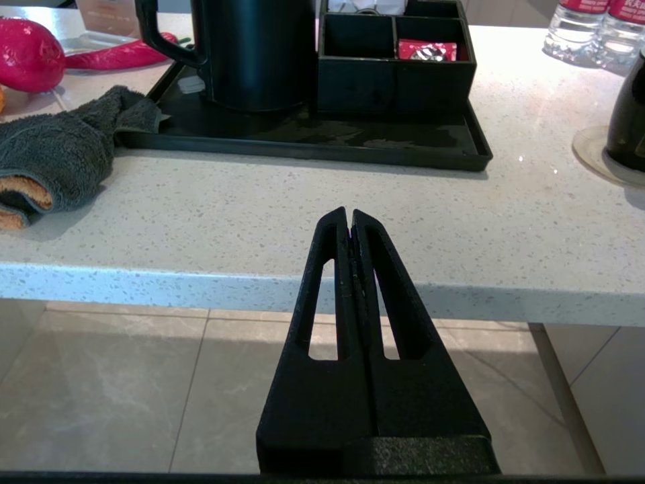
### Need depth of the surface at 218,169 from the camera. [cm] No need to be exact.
That's 41 cm.

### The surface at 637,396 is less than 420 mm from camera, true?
no

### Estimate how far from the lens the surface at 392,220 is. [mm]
It's 365 mm away.

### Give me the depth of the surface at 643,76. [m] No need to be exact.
I'd say 0.39 m.

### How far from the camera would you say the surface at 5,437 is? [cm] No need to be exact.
The surface at 5,437 sits about 108 cm away.

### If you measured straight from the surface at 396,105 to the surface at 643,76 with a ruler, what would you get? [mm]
approx 221 mm

